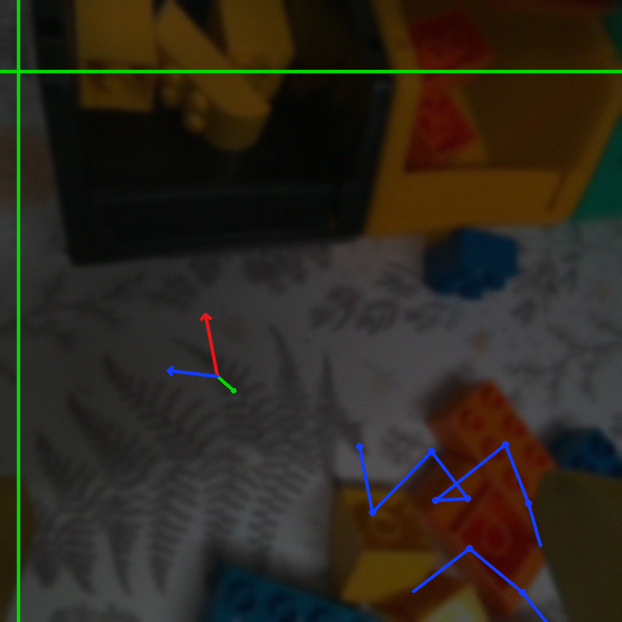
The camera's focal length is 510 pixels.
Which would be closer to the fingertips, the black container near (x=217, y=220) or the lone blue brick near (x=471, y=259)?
the black container
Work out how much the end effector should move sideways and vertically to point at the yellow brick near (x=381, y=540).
right 3.9 cm, down 9.0 cm
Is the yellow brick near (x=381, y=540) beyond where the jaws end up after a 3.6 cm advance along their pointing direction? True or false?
true
